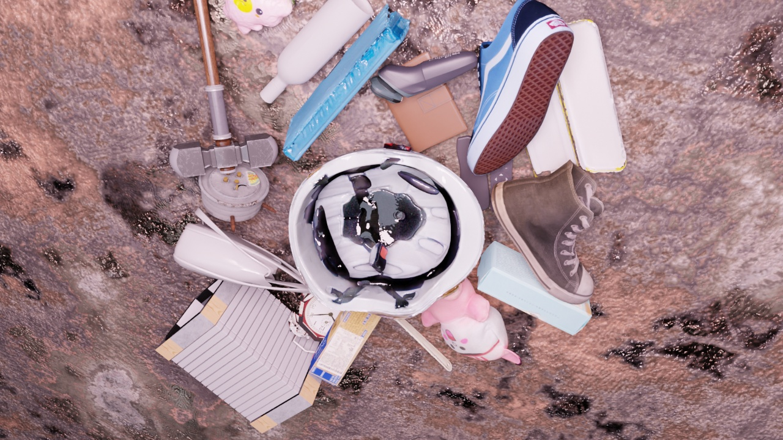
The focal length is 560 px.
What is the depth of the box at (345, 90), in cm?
74.8
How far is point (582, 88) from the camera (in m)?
0.716
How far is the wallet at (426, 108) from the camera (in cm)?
78.0
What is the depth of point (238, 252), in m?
0.859
